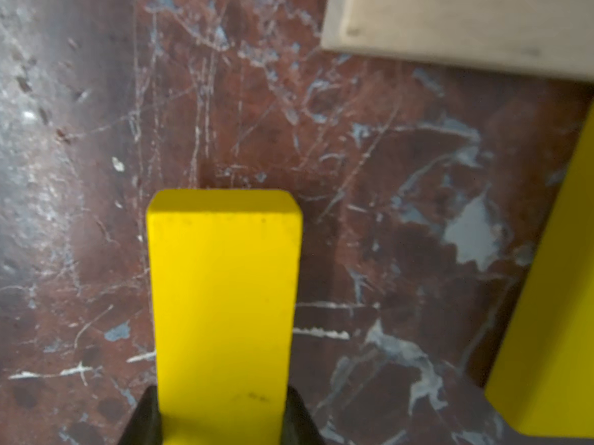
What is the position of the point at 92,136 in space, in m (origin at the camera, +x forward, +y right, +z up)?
(0.076, -0.051, 0.020)

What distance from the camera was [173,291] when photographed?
0.064 meters

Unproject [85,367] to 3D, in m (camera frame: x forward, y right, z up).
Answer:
(0.099, -0.067, -0.044)

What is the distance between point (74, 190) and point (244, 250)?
5.2 cm

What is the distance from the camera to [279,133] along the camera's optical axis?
8.7cm

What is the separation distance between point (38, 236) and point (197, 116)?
5.4 cm

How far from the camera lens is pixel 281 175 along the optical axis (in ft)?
0.298

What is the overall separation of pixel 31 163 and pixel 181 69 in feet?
0.148

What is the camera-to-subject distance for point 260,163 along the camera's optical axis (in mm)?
88

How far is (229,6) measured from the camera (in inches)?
2.91

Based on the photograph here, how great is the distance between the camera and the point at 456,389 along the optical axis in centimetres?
13.2

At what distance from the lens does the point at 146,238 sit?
8.9cm

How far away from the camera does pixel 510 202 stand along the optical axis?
0.356 ft

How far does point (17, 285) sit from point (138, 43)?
2.86 inches

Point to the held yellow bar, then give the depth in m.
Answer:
(224, 299), 0.067 m

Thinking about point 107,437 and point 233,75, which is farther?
point 107,437

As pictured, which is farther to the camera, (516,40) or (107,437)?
(107,437)
